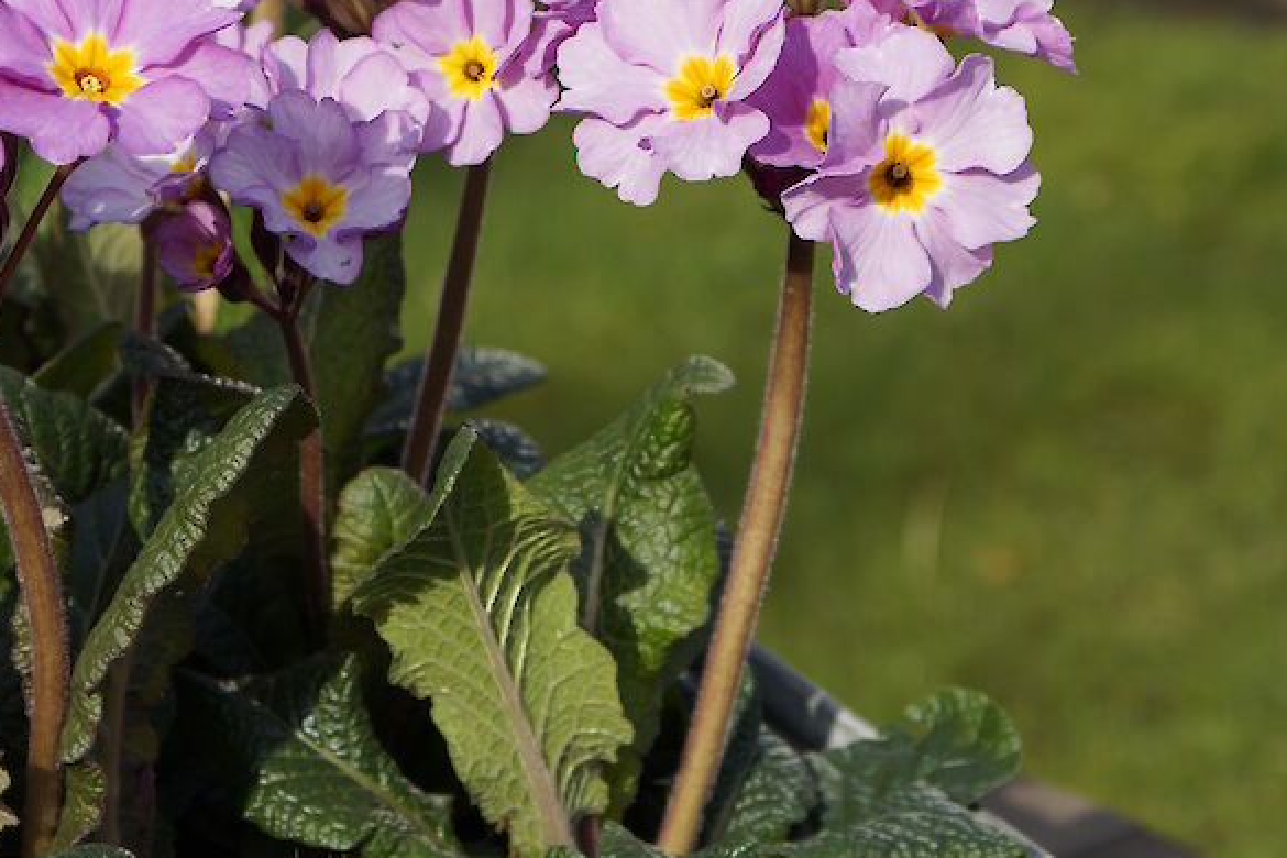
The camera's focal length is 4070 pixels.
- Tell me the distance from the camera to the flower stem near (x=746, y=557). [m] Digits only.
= 0.57
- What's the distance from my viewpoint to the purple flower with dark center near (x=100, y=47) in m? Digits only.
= 0.51
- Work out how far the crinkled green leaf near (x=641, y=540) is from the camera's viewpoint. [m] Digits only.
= 0.60
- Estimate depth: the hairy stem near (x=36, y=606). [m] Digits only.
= 0.53
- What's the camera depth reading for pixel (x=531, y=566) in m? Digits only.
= 0.57
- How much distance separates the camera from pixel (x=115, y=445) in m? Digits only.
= 0.60
